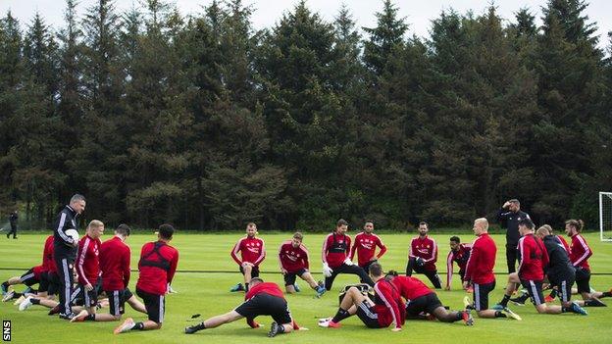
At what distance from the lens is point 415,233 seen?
206ft

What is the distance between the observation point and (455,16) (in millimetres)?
72500

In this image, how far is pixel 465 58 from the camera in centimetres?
6988

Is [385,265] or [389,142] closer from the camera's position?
[385,265]

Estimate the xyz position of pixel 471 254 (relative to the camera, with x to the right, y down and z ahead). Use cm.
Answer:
(341, 170, 1595)

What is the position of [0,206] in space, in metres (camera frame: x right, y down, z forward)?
(-26.53, 2.98, 67.19)

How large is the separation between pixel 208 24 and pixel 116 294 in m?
60.0

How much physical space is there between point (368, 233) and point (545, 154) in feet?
165

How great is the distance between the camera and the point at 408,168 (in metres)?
71.3

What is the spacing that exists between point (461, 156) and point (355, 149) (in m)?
9.73

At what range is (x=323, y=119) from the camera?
6869 centimetres

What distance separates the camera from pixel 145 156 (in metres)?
66.9

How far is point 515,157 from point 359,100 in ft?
50.4

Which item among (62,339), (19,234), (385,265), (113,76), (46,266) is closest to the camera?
(62,339)

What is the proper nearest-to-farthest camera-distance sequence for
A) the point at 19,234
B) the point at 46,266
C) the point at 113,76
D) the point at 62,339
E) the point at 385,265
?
the point at 62,339, the point at 46,266, the point at 385,265, the point at 19,234, the point at 113,76

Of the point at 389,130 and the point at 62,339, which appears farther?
the point at 389,130

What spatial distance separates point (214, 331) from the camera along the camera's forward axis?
1378cm

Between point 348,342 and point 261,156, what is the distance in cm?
5935

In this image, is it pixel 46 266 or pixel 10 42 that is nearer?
pixel 46 266

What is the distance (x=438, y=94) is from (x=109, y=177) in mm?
30847

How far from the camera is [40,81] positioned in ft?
238

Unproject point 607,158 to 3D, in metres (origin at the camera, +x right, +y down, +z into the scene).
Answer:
(24.68, -1.12, 63.31)

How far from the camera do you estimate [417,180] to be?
71.3 meters
